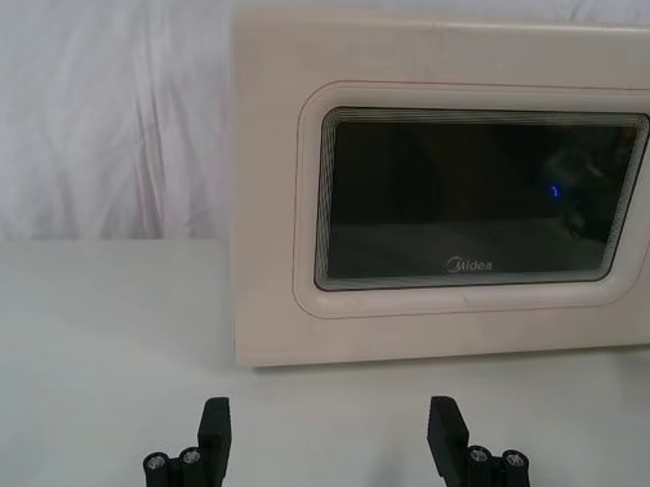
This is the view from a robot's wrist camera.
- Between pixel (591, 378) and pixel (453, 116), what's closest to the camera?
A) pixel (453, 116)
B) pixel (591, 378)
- A)
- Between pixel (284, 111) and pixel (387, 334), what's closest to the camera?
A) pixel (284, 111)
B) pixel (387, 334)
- A)
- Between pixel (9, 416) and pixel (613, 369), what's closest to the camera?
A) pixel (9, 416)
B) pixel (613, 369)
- A)
